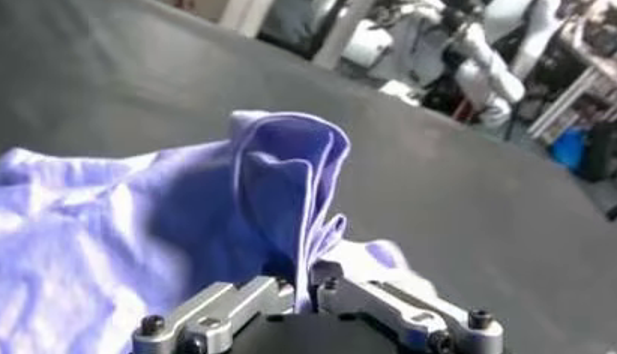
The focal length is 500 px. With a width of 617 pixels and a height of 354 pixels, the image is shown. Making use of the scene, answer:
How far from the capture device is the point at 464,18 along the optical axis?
179.5 cm

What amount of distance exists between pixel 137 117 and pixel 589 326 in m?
0.524

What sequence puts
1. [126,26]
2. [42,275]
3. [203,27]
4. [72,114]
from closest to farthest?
[42,275] < [72,114] < [126,26] < [203,27]

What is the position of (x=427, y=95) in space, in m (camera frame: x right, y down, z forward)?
(0.590, -0.412, 2.491)

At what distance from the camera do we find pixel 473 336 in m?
0.153

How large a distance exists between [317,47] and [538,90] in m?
2.603

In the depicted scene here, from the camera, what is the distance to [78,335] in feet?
0.802

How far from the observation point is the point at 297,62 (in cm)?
64.8

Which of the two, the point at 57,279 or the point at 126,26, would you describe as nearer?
the point at 57,279

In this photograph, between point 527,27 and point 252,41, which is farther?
point 527,27

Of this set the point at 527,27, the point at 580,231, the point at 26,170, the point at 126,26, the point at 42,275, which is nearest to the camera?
the point at 42,275

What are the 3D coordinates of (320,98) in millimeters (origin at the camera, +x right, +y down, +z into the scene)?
(14, -98, 607)

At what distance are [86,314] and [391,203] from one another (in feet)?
1.100

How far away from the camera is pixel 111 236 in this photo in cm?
28.6

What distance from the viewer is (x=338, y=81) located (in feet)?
2.203

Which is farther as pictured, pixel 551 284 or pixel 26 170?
pixel 551 284

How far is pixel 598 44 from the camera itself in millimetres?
4134

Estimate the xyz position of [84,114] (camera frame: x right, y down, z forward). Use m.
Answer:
(-0.173, -0.048, 0.369)

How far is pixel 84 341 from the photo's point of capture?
24.7 cm

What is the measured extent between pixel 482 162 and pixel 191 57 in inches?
18.05

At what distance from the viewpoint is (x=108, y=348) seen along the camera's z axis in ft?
0.843

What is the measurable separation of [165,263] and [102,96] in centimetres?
17.9

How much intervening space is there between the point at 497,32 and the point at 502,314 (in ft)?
6.138
